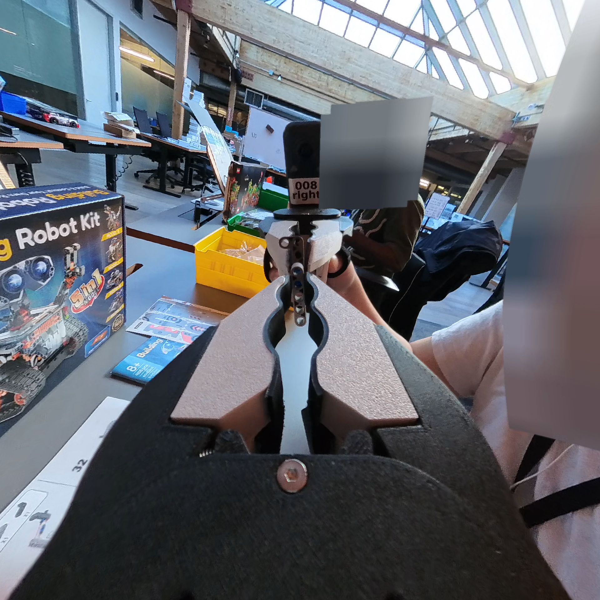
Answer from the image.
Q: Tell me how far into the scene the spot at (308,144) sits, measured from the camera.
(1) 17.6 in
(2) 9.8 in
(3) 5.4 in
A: (2)
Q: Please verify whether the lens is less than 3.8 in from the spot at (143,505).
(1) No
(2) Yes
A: (2)
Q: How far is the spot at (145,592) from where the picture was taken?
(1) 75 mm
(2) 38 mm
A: (2)
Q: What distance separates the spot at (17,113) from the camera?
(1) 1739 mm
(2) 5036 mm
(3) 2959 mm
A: (1)
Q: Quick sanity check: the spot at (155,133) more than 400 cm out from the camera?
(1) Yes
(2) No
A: (1)
